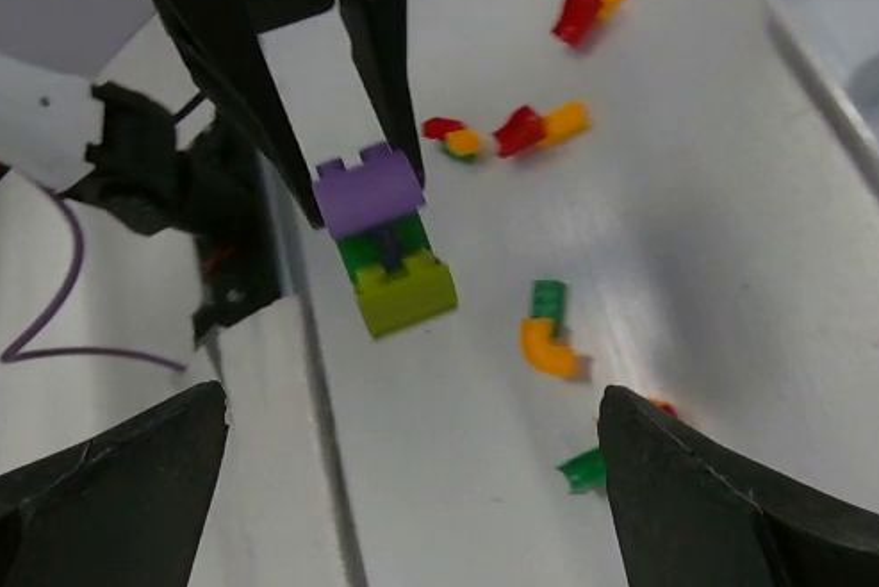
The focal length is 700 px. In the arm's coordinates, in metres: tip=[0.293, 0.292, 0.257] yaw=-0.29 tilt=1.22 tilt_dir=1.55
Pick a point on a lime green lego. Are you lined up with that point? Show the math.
Lime green lego: at (398, 298)
Where the gripper would land if lowered straight down: (721, 455)
Gap right in the picture ≈ -0.044 m
Gap up in the picture ≈ 0.041 m
Picture right, in the arm's axes = (cos(yaw), sin(yaw)) = (cos(-0.29), sin(-0.29)) = (0.958, -0.286)
Picture up, in the arm's axes = (-sin(yaw), cos(yaw)) = (0.286, 0.958)
Move = gap right · picture right + gap up · picture up = -0.044 · (0.958, -0.286) + 0.041 · (0.286, 0.958) = (-0.030, 0.052) m
New position = tip + move = (0.293, 0.292) + (-0.030, 0.052) = (0.263, 0.344) m
Distance to move = √((-0.030)² + 0.052²) = 0.060 m
Lined up (within 0.02 m)? 0.060 ≥ 0.02, so no
